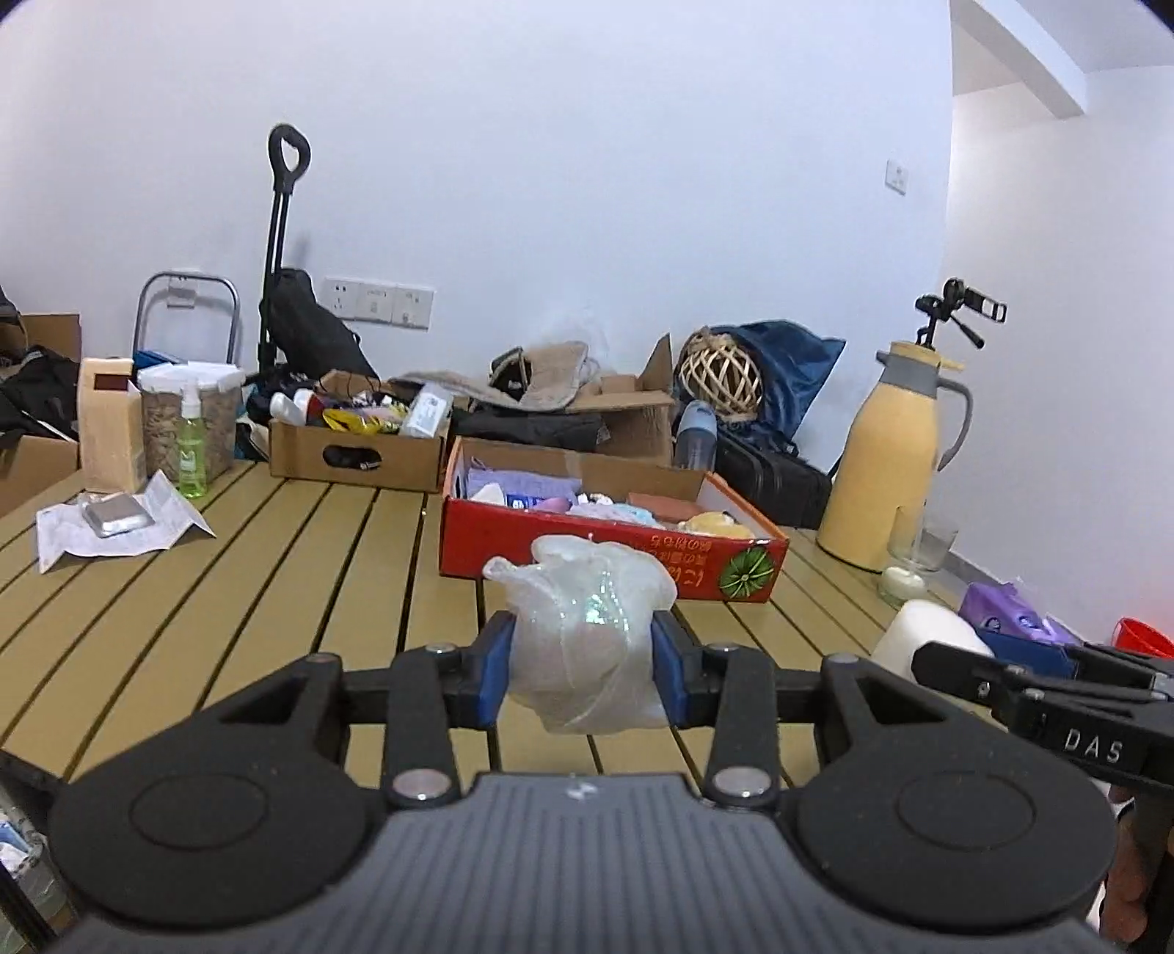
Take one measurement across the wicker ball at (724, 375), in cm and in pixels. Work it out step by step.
True size ~ 21.4 cm
Edges: (684, 345), (760, 403)
Size in the image = sqrt((760 - 684)**2 + (403 - 345)**2) = 96 px
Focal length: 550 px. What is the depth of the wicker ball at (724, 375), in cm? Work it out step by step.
Depth = focal length * true size / size in the image = 550 * 21.4 / 96 = 122.6 cm
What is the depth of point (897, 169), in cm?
120.4
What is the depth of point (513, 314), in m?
1.170
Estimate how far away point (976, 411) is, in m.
1.973
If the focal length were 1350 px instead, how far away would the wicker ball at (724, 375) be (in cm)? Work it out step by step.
Depth = focal length * true size / size in the image = 1350 * 21.4 / 96 = 300.9 cm
